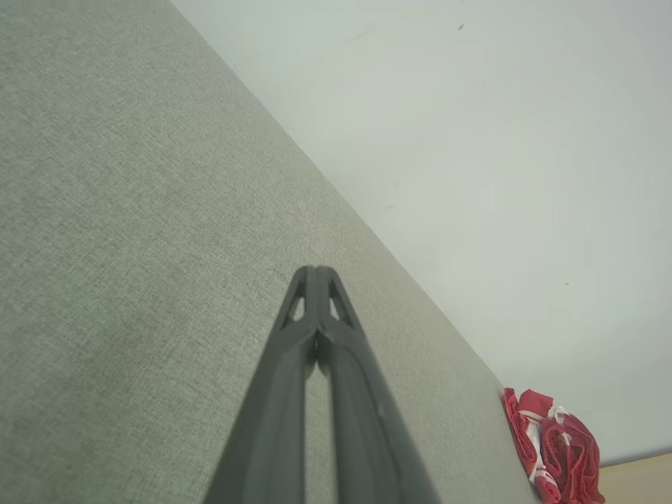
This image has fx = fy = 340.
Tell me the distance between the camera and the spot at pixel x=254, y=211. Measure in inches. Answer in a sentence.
From where the picture was taken, the spot at pixel x=254, y=211 is about 10.2 inches away.
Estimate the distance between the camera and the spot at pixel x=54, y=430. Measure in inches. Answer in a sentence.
The estimated depth of the spot at pixel x=54, y=430 from the camera is 4.3 inches.
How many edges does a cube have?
12 edges
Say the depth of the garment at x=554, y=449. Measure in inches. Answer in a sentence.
The z-distance from the camera to the garment at x=554, y=449 is 20.9 inches.
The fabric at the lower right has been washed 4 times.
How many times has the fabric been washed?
4 times
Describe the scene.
A plain grey, finely textured surface fills much of the view, meeting a smooth white surface along a diagonal edge. A dark grey gripper points in from the bottom of the picture. A crumpled red and white cloth lies at the lower right.
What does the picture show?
A dark gripper is seen over a mostly bare grey surface beside a white one, with a bundle of fabric off to one side.
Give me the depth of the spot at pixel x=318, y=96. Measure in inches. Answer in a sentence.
The picture puts the spot at pixel x=318, y=96 at a depth of 22.8 inches.
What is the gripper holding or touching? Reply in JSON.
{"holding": null, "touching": null}
